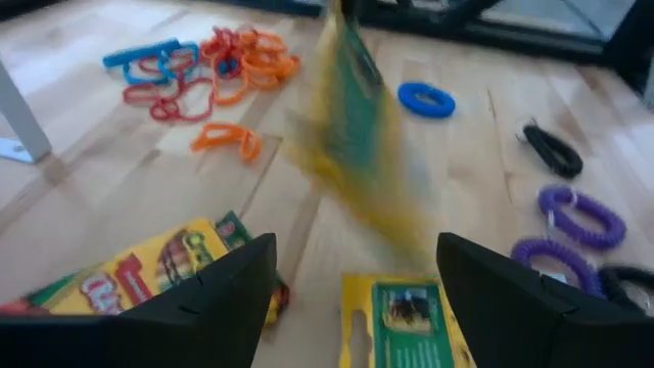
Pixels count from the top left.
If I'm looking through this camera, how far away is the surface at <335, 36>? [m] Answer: 0.106 metres.
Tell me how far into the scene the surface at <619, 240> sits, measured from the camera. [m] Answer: 0.210 metres.
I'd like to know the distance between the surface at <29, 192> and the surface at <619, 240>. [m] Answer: 0.374 metres.
